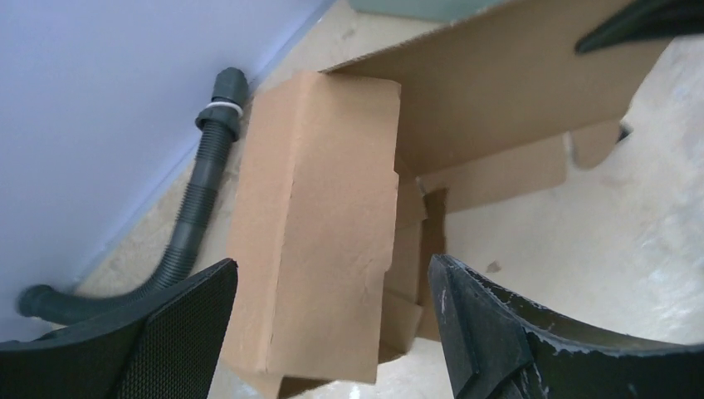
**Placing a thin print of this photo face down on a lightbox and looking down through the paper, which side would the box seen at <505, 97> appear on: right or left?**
Left

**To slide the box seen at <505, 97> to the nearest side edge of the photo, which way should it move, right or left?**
Right

